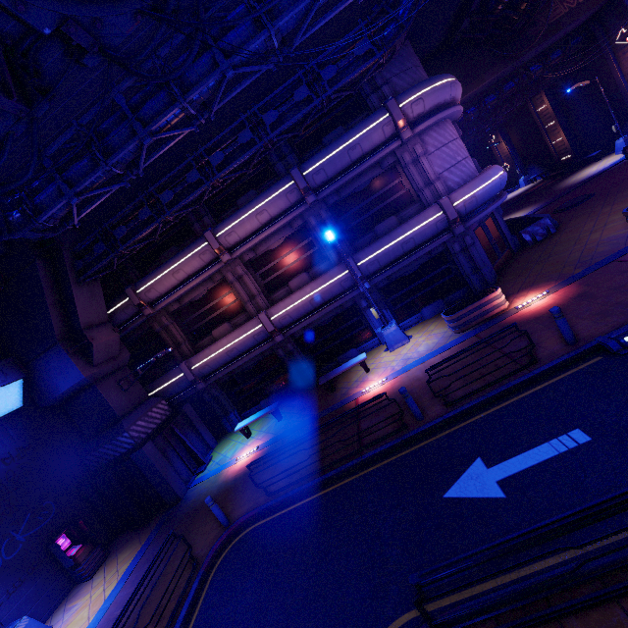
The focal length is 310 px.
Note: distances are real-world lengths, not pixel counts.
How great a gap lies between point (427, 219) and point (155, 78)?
437 inches

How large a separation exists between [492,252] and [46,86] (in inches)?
689

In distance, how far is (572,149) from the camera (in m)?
28.4

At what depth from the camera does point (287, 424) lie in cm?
1395

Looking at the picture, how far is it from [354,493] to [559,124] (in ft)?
118

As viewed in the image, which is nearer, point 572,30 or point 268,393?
point 268,393

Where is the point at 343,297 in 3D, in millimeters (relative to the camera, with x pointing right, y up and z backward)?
(1453, 786, -15242)

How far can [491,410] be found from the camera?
7.91m

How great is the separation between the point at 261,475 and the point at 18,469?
9.68 meters

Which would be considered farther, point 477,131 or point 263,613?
point 477,131

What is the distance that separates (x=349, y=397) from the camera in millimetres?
12719

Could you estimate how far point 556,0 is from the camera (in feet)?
62.7

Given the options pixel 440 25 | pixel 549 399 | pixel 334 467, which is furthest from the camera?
pixel 440 25

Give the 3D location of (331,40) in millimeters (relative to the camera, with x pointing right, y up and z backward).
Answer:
(713, 11341, -13031)

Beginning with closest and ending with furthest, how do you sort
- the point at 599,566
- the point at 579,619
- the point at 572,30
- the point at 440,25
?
the point at 579,619, the point at 599,566, the point at 440,25, the point at 572,30

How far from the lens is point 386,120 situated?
13.2m

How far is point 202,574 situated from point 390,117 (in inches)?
673

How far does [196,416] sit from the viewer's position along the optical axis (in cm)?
1678

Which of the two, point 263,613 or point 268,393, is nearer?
point 263,613

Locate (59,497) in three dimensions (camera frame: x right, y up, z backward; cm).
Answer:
(-1046, -752, -1290)

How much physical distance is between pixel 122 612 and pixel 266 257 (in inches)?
525

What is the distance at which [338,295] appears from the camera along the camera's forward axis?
15367 mm

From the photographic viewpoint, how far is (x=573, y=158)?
2872 cm
